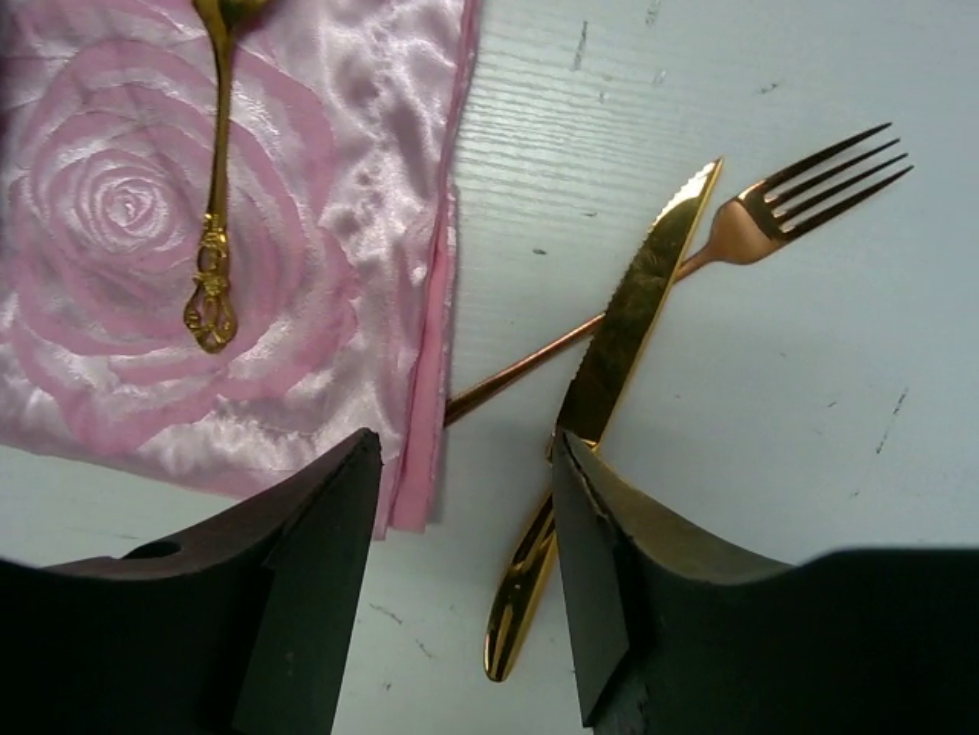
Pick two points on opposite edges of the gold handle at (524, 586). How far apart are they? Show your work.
Real size ≈ 1.7 cm
Opposite edges: (503, 578), (542, 593)
Size in pixels = √((542 - 503)² + (593 - 578)²) = 42 px
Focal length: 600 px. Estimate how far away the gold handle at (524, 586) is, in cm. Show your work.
Distance = focal length × real size / size in pixels = 600 × 1.7 / 42 = 24.3 cm
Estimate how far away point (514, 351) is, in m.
0.222
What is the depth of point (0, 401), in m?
0.234
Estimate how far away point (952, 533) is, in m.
0.225
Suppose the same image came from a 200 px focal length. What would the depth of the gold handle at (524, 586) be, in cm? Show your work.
Distance = focal length × real size / size in pixels = 200 × 1.7 / 42 = 8.1 cm
